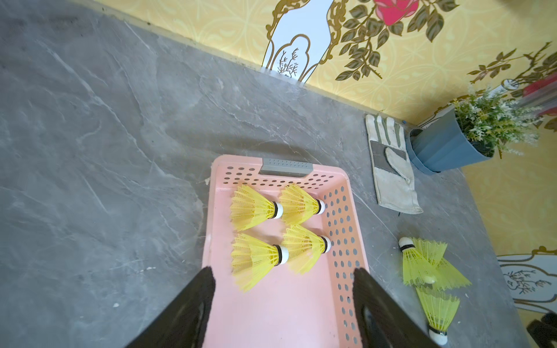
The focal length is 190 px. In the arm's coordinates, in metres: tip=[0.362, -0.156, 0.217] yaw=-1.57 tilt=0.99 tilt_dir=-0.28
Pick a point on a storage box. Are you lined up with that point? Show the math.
Storage box: at (271, 301)
Spot straight below the gripper: (221, 274)
Gap right in the image ≈ 0.074 m
Gap up in the image ≈ -0.033 m
Image right, in the arm's axes = (cos(yaw), sin(yaw)) = (cos(-1.57), sin(-1.57)) = (0.001, -1.000)
Image up, in the arm's axes = (-sin(yaw), cos(yaw)) = (1.000, 0.001)
Move = gap right × image right + gap up × image up = 0.074 × (0.001, -1.000) + (-0.033) × (1.000, 0.001) = (-0.033, -0.074) m
Target = tip + move = (0.362, -0.156) + (-0.033, -0.074) = (0.329, -0.230) m
Length of the move = √((-0.033)² + (-0.074)²) = 0.081 m
Lined up (within 0.02 m)? 0.081 ≥ 0.02, so no
